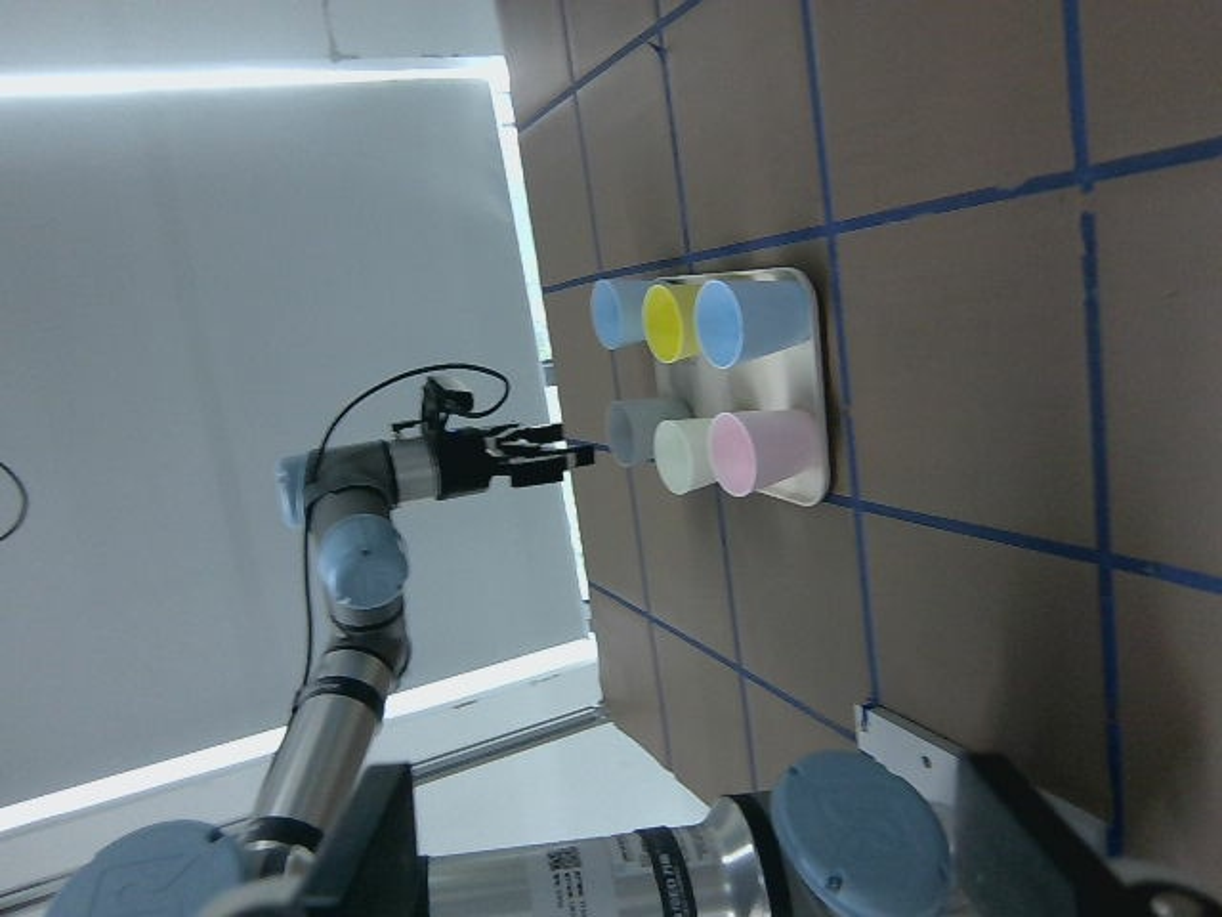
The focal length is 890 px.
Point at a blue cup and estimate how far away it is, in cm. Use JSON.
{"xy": [617, 300], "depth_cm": 95.9}
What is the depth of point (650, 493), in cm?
118.0
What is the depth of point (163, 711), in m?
2.00
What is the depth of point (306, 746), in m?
0.74
